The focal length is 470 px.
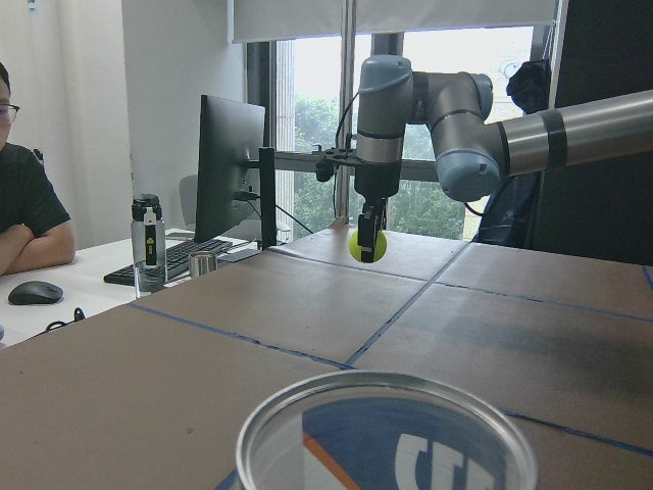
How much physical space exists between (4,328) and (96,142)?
1.572m

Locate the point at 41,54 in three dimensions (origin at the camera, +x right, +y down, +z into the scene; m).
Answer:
(-1.312, -0.887, 2.168)

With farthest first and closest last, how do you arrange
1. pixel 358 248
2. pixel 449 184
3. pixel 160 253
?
pixel 160 253 > pixel 358 248 > pixel 449 184

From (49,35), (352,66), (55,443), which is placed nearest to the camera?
(55,443)

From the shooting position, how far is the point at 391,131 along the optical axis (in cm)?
67.9

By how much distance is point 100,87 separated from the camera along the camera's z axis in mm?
2170

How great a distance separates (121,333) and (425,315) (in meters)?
0.462

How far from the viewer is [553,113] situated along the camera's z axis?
2.055ft

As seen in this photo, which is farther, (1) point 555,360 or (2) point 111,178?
(2) point 111,178

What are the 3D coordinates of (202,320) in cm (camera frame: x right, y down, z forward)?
(-19.1, 11.1, 72.9)

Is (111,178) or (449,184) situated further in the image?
(111,178)

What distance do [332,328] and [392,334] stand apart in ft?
0.295

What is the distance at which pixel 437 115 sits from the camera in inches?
26.50

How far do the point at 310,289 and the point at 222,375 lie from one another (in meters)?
0.332

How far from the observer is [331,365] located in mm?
603

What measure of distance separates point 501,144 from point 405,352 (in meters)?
0.305

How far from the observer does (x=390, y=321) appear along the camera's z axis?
0.749m

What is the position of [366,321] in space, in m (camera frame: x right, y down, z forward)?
(0.062, 0.115, 0.745)

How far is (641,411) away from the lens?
520 mm

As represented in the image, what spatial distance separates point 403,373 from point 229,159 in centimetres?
74.5

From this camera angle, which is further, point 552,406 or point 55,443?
point 552,406

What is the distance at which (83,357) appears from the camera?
59.9 centimetres

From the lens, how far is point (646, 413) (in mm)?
518
